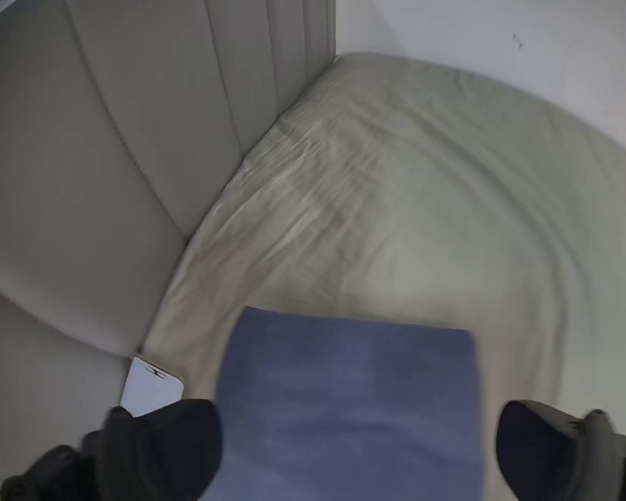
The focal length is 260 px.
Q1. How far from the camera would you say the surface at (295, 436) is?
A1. 16.9cm

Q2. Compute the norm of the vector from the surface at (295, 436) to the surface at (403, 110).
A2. 53.8cm

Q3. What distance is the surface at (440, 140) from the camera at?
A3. 37.8cm

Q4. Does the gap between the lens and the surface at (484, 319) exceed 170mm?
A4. Yes

